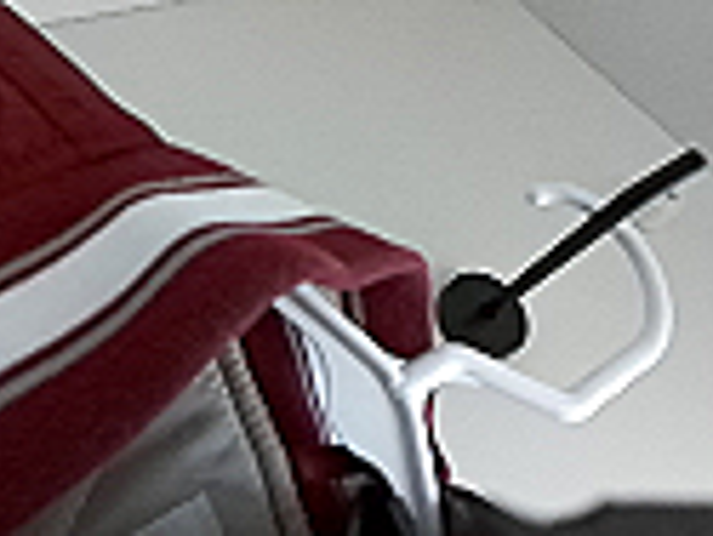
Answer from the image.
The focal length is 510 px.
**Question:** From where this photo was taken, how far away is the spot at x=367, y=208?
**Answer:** 265 millimetres

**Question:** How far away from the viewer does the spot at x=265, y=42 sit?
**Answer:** 300 millimetres

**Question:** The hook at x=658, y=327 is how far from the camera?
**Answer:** 283 millimetres

